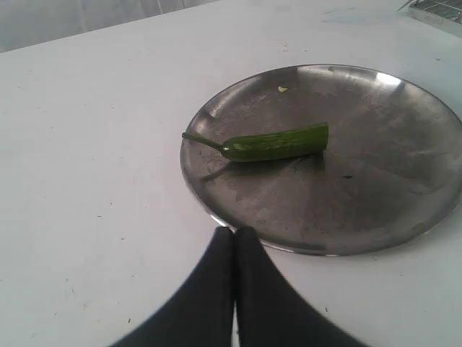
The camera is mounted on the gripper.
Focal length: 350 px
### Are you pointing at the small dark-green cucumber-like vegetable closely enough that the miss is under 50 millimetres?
No

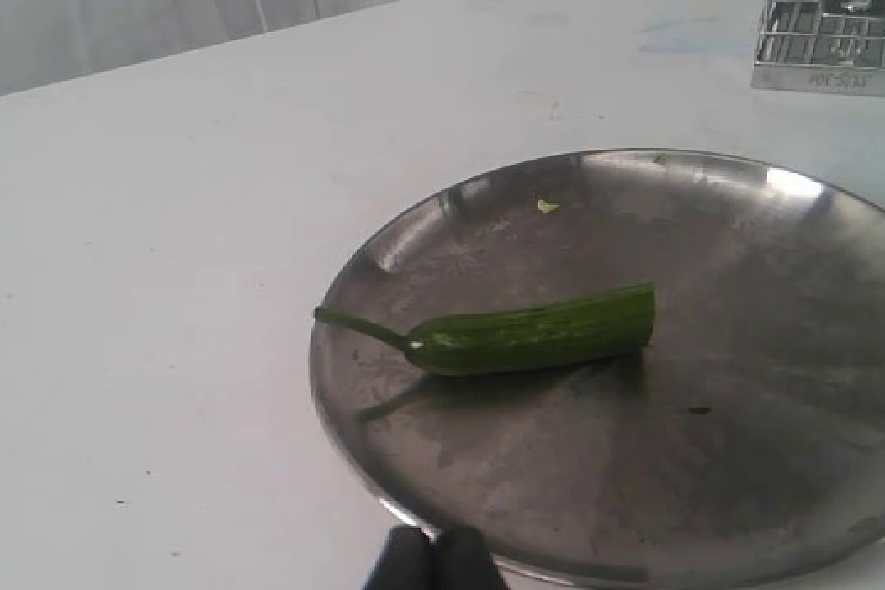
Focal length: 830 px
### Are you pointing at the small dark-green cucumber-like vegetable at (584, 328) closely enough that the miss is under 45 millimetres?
No

